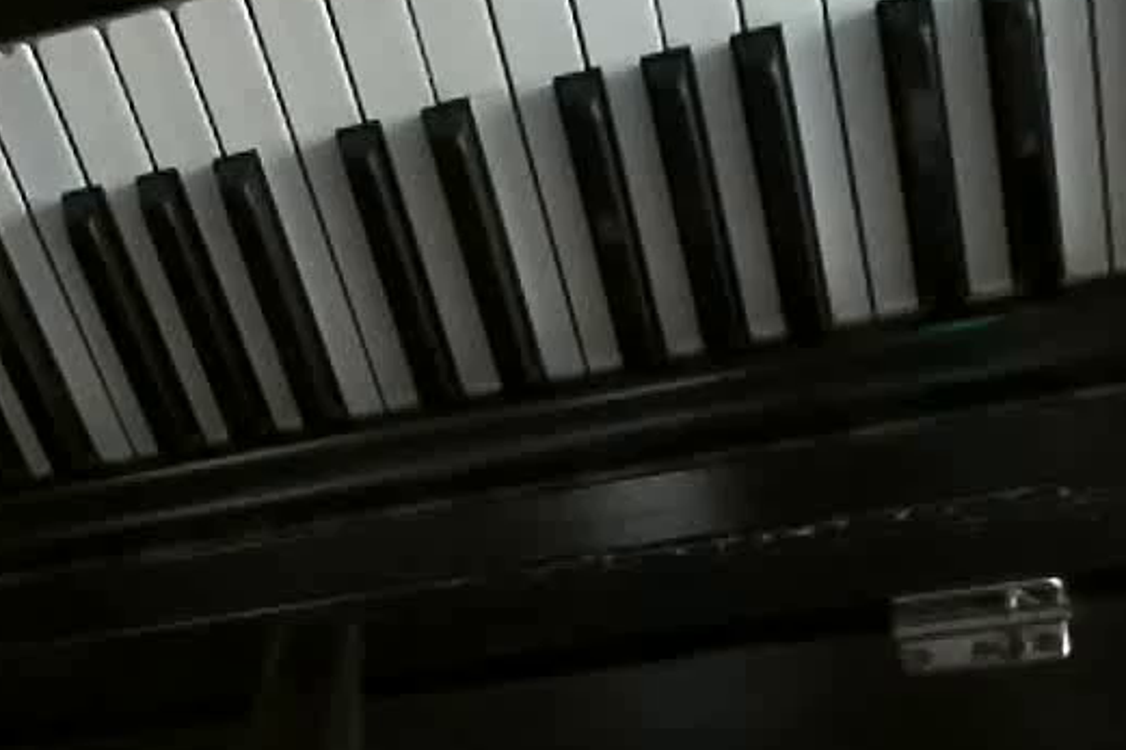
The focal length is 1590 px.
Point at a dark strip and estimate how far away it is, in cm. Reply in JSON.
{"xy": [243, 176], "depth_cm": 49.5}
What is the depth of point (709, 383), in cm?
50.2
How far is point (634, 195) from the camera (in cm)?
48.6
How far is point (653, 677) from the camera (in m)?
0.45
